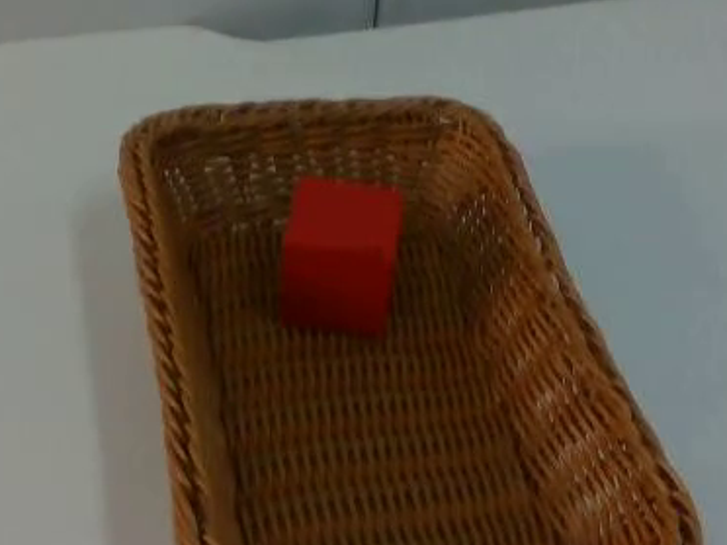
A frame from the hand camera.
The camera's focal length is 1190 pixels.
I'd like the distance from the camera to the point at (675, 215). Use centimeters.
about 68 centimeters
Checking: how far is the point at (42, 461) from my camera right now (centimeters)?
about 51 centimeters
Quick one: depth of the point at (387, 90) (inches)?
about 29 inches
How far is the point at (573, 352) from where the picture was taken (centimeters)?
about 51 centimeters
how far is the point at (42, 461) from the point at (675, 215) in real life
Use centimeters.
about 37 centimeters
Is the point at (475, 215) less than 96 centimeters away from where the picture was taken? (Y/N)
Y
